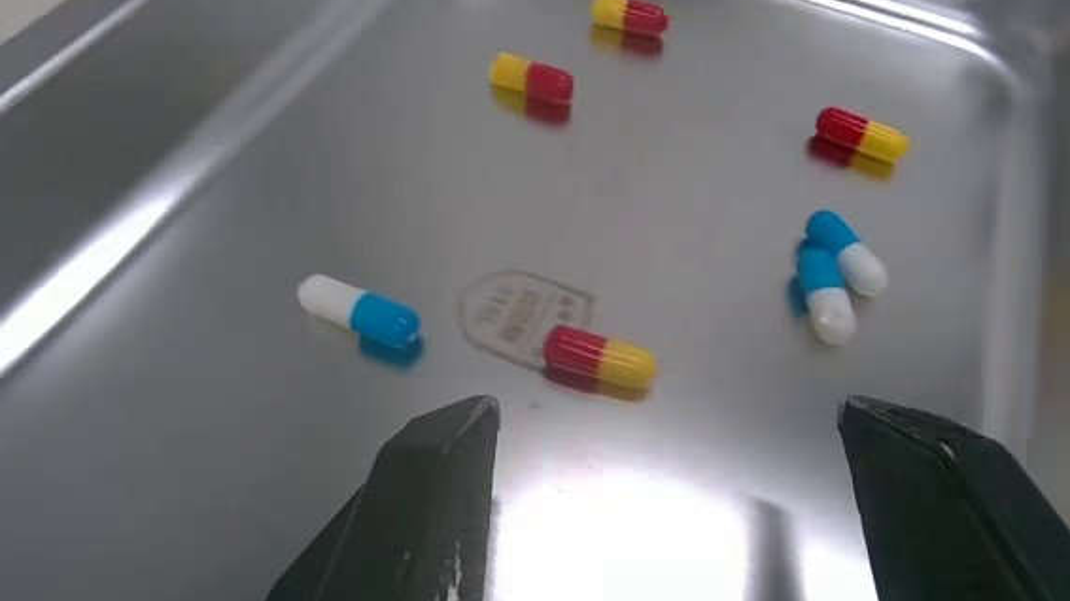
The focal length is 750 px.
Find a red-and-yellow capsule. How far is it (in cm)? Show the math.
Position in the image: (598, 360)
Endpoints: (543, 343), (654, 374)
Size in pixels = √((654 - 543)² + (374 - 343)²) = 115 px
Real size ≈ 2.1 cm
Distance from the camera = focal length · real size / size in pixels = 750 · 2.1 / 115 = 13.7 cm
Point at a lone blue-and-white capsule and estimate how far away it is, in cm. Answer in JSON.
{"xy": [356, 312], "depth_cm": 13.4}
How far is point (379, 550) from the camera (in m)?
0.065
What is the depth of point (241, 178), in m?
0.154
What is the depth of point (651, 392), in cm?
13.4
